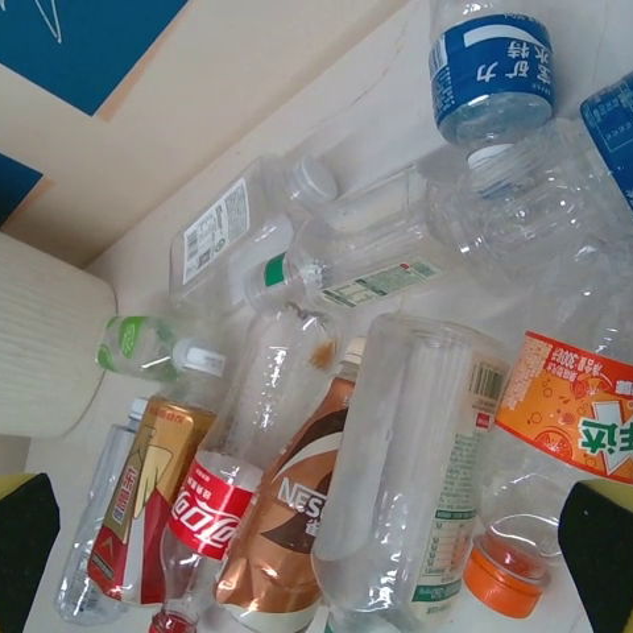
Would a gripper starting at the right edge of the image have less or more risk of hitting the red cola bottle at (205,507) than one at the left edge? Less
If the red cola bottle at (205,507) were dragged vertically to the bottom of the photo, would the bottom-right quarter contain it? No
